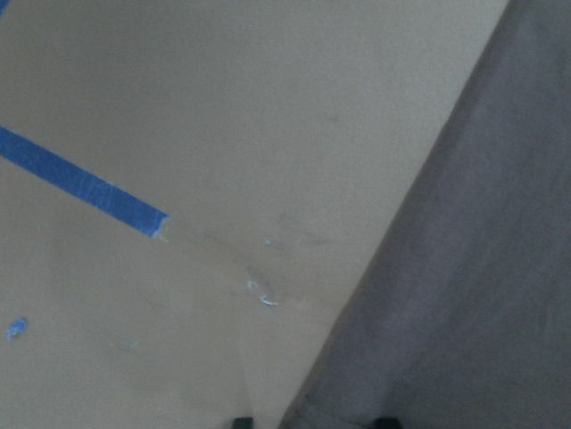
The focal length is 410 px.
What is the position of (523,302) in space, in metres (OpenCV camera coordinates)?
(0.087, 0.031, 0.152)

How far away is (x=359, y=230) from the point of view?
0.151 meters

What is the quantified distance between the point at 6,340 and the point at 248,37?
0.142 m

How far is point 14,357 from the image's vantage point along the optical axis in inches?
5.93

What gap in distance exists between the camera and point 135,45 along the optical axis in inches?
5.98

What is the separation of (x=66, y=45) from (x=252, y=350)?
0.131 metres

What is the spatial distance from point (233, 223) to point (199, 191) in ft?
0.056

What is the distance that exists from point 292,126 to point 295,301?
0.209 ft

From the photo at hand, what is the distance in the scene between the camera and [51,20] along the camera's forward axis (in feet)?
0.499

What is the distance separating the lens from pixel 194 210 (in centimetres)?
15.1

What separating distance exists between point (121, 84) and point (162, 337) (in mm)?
93

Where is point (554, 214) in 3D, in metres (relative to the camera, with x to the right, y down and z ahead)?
(0.100, -0.001, 0.153)

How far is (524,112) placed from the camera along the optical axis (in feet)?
0.505

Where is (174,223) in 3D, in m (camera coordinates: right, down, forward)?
(-0.041, 0.003, 0.151)

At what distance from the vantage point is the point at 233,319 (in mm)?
151

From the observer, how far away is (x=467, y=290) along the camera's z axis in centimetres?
15.1

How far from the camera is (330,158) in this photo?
0.151 m

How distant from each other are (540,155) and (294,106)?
93 mm
